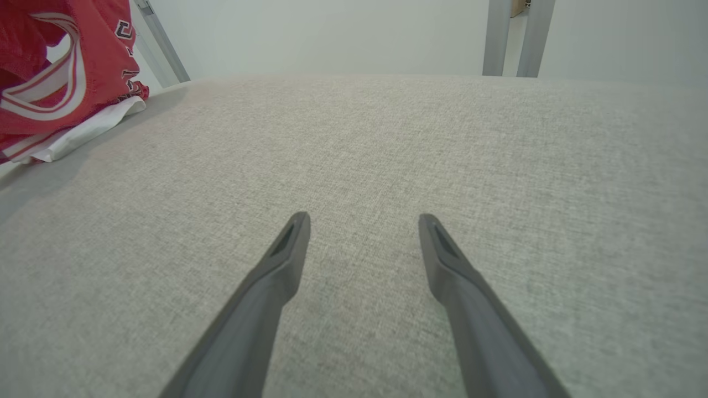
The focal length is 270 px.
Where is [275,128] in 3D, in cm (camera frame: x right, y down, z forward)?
(-6.4, -5.8, 22.3)

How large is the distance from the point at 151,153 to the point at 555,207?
298 millimetres

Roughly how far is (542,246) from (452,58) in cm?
53.1

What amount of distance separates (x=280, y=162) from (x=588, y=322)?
169mm

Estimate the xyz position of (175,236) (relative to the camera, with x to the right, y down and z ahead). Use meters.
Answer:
(-0.099, 0.021, 0.150)

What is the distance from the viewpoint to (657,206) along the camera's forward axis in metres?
0.107

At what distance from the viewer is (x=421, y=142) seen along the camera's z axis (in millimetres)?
168

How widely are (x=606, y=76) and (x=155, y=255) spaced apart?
0.634 meters

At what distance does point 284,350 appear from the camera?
9.4 centimetres

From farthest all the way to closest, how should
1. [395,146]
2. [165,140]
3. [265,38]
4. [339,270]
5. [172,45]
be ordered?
[172,45]
[265,38]
[165,140]
[395,146]
[339,270]

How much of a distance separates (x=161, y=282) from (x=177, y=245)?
2.2cm

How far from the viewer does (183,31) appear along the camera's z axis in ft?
2.708

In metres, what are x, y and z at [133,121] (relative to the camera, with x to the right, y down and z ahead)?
(-0.275, -0.097, 0.331)

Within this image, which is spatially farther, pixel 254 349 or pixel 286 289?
pixel 286 289

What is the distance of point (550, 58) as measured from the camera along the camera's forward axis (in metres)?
0.454

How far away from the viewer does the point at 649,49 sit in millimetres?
382

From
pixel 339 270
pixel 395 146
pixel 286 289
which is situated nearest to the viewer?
pixel 286 289

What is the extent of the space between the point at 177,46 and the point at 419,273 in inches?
44.12

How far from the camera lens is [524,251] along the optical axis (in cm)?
10.3

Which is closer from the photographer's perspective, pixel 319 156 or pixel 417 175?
pixel 417 175

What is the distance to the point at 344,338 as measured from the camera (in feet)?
0.306

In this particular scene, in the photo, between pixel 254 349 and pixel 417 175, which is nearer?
pixel 254 349

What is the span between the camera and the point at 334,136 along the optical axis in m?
0.194
